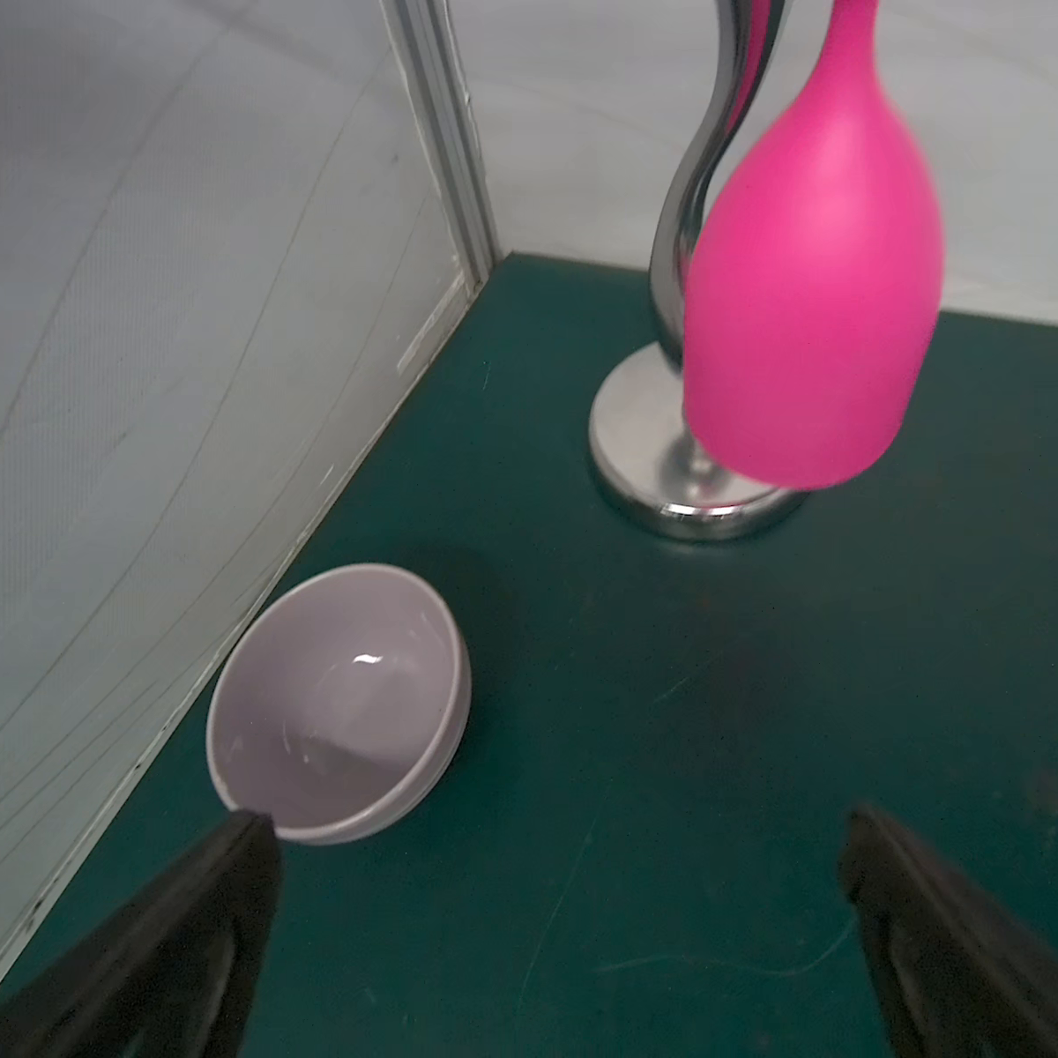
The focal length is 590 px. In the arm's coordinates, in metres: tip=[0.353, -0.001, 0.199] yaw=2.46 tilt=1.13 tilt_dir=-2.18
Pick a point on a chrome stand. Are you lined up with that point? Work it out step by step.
Chrome stand: at (666, 482)
Spot straight below the gripper: (625, 941)
Offset right in the image ≈ 0.038 m
Offset up in the image ≈ 0.205 m
Image right, in the arm's axes = (cos(yaw), sin(yaw)) = (cos(2.46), sin(2.46)) = (-0.777, 0.630)
Image up, in the arm's axes = (-sin(yaw), cos(yaw)) = (-0.630, -0.777)
Move = offset right × image right + offset up × image up = 0.038 × (-0.777, 0.630) + 0.205 × (-0.630, -0.777) = (-0.159, -0.135) m
New position = tip + move = (0.353, -0.001) + (-0.159, -0.135) = (0.194, -0.136) m
Length of the move = √((-0.159)² + (-0.135)²) = 0.209 m
Lined up (within 0.02 m)? 0.209 ≥ 0.02, so no
